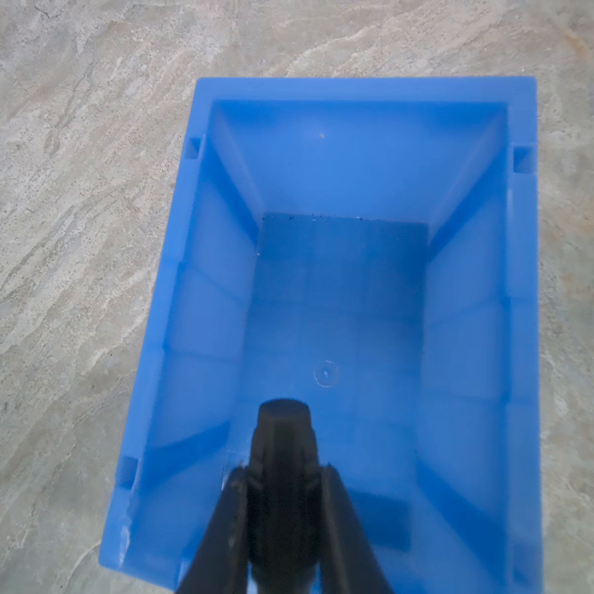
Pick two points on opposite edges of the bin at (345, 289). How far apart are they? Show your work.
Actual span ≈ 15.6 cm
Edge pixels: (145, 337), (537, 335)
Span in the image = sqrt((537 - 145)^2 + (337 - 335)^2) = 392 px
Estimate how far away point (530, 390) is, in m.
0.117
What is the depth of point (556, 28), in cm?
26.0
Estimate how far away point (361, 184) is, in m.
0.210
